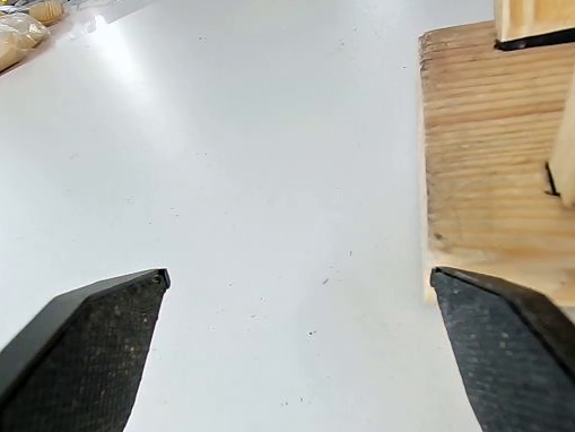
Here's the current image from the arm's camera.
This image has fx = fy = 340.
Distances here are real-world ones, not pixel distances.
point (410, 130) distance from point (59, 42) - 522 millimeters
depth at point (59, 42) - 498 millimeters
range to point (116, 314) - 73 millimeters
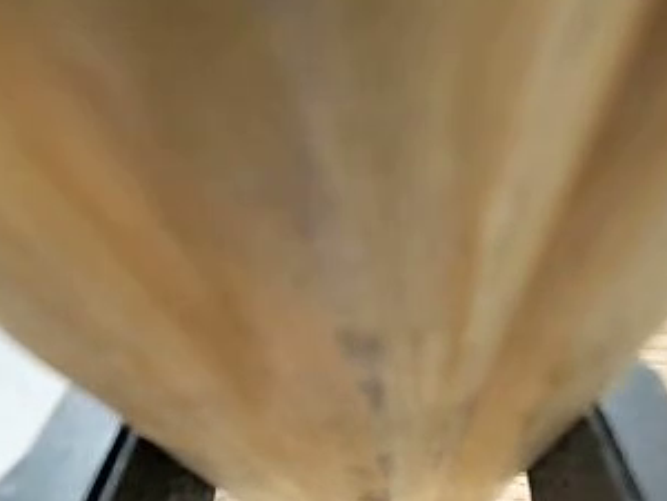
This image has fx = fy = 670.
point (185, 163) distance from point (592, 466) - 49 millimeters
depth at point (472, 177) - 44 millimeters
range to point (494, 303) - 53 millimeters
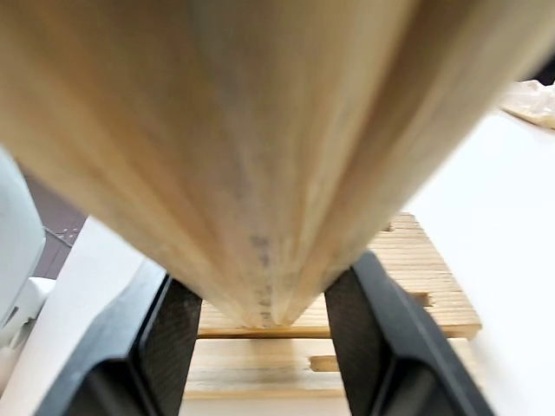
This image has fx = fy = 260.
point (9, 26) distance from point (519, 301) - 358 millimeters
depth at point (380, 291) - 64 millimeters
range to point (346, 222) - 55 millimeters
